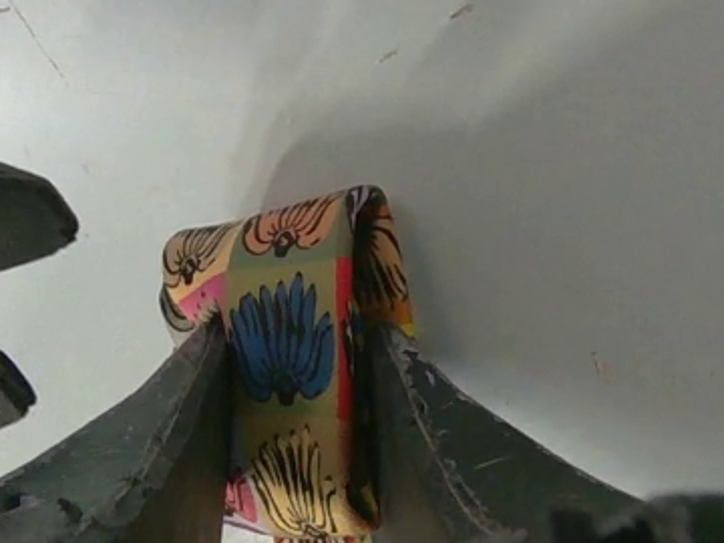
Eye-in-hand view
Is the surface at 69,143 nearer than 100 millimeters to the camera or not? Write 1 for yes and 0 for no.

0

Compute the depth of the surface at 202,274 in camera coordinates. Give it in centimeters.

~14.4 centimeters

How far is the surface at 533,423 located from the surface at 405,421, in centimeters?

~4.5 centimeters

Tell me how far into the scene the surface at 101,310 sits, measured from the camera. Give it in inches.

~8.1 inches

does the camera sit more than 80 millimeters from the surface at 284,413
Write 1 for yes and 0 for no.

1

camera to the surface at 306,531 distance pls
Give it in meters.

~0.134 meters

